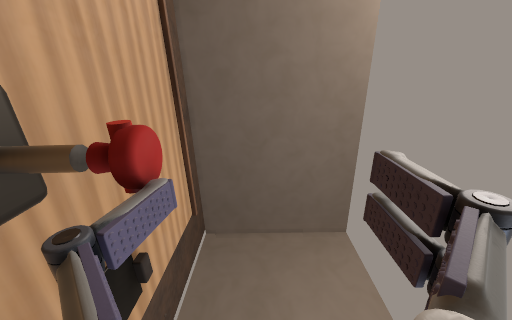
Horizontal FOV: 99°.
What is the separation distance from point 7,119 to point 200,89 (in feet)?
10.46

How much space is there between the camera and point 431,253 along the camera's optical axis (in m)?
0.09

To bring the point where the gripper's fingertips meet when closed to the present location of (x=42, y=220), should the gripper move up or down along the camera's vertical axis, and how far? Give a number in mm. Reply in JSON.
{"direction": "down", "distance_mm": 60}

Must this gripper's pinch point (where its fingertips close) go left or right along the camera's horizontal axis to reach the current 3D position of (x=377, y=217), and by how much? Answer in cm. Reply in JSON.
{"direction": "right", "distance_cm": 6.0}

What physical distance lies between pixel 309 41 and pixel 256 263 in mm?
3247

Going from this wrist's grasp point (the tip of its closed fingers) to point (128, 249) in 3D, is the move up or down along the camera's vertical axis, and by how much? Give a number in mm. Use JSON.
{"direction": "down", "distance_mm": 21}

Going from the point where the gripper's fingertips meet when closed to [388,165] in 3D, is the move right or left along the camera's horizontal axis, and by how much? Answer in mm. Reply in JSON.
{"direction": "right", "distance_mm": 59}

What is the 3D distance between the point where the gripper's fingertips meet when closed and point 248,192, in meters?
3.62

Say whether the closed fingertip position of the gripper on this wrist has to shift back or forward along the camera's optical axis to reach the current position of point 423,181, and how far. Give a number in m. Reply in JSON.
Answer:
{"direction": "back", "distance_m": 0.044}

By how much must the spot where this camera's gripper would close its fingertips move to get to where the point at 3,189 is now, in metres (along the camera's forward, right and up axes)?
(0.009, -0.164, -0.001)

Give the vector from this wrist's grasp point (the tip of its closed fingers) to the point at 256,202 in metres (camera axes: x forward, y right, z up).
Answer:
(3.653, 0.003, -0.713)

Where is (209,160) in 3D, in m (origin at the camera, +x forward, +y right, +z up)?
(3.510, -0.741, -0.008)

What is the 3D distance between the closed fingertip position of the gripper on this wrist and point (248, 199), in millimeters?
3695

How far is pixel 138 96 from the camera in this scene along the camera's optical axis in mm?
509

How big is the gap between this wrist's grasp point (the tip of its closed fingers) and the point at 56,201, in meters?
0.33

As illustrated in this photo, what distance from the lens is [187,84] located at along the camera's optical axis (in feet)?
10.14

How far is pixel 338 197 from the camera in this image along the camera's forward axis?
3716 millimetres

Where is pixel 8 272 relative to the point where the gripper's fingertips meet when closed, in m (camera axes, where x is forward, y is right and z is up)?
(0.114, -0.279, -0.107)

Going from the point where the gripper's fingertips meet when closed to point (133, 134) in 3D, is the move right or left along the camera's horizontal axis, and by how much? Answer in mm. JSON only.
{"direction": "left", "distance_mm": 68}

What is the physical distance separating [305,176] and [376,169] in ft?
11.66
